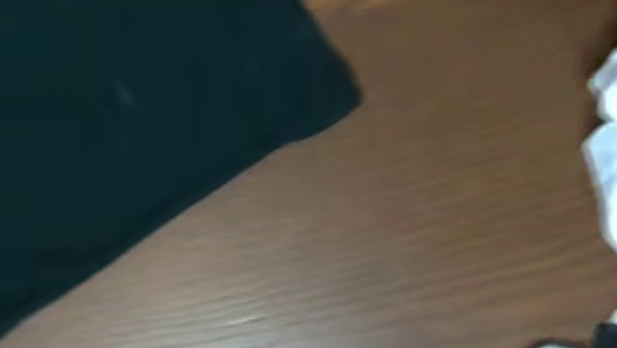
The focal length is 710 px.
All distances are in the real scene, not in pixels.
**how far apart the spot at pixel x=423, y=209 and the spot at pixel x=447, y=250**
Approx. 2.2 cm.

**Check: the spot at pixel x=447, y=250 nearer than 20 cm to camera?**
No.

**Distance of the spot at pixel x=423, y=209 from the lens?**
Approx. 34.5 cm.

